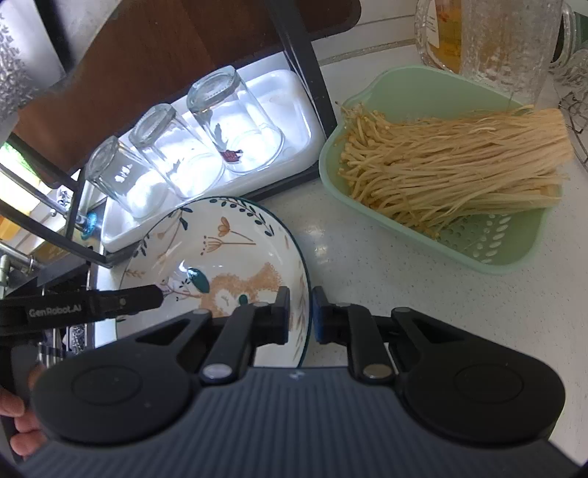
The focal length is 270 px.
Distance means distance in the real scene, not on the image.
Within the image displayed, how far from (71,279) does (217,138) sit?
376mm

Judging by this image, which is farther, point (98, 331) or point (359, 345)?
point (98, 331)

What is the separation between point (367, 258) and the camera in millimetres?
191

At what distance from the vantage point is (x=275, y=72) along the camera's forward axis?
29.1cm

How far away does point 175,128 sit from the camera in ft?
0.749

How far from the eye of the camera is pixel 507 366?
4.5 cm

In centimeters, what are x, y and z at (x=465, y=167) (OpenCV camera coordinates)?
(9.2, -3.1, 12.5)

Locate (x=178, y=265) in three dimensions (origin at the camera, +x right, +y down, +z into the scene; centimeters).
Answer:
(-10.7, 3.7, 22.8)

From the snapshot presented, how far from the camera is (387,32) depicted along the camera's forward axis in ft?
0.876

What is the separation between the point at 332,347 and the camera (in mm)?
170

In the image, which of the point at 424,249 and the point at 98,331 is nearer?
the point at 424,249

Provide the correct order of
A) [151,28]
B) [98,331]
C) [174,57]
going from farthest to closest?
[98,331]
[174,57]
[151,28]

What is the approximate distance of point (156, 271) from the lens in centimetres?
22.6

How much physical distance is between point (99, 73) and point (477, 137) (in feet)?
0.971

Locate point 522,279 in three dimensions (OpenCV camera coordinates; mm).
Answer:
(166, 41, 144)

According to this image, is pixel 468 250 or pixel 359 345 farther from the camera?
pixel 468 250

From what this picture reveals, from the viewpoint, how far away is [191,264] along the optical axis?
227 mm

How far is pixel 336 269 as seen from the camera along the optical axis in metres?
0.194

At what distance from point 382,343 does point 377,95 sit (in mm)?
178

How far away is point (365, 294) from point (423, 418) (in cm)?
14.6

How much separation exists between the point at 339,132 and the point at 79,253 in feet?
0.960

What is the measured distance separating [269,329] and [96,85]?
259 mm

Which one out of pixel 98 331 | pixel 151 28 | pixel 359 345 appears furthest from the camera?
pixel 98 331
